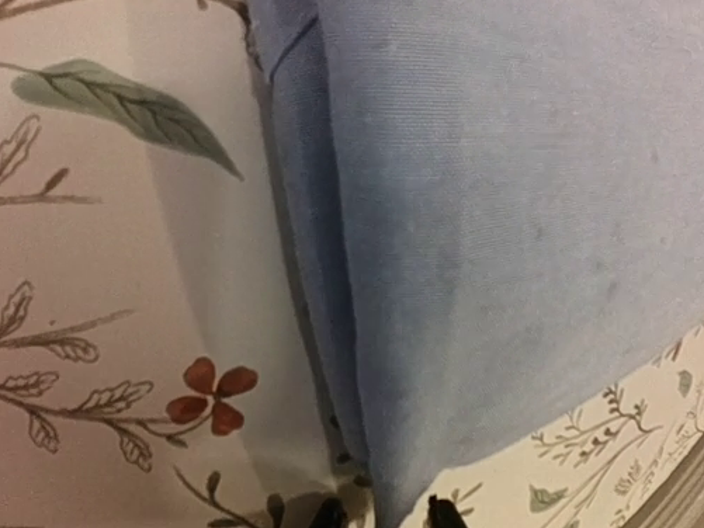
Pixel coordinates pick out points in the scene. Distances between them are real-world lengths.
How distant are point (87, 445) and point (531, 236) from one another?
0.295ft

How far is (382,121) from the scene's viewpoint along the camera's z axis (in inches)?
2.66

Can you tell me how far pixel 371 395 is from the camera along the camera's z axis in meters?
0.082

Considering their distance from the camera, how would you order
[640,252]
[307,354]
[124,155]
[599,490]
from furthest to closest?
1. [599,490]
2. [640,252]
3. [307,354]
4. [124,155]

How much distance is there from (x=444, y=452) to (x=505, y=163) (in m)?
0.064

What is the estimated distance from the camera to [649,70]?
0.101 meters

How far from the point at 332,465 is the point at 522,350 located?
1.92 inches

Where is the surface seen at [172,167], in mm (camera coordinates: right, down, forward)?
(-26, -14, 64)

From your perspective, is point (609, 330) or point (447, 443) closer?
point (447, 443)

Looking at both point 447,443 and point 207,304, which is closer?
point 207,304

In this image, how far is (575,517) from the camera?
15.7 centimetres

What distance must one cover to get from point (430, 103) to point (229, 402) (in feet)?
0.191

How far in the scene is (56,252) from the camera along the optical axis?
58 millimetres

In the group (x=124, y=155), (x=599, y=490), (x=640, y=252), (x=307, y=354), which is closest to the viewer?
(x=124, y=155)

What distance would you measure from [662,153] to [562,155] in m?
0.049

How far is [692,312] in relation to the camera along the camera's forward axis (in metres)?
0.157

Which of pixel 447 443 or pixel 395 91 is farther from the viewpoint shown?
pixel 447 443

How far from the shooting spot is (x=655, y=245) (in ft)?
0.399

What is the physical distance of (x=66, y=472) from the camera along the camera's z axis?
64 millimetres

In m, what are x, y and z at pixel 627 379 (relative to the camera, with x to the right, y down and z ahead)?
(0.098, 0.041, 0.148)

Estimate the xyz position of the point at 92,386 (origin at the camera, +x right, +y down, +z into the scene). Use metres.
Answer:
(-0.040, 0.018, 0.064)

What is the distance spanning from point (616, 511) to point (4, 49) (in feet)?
0.859

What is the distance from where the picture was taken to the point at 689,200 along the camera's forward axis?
126 mm
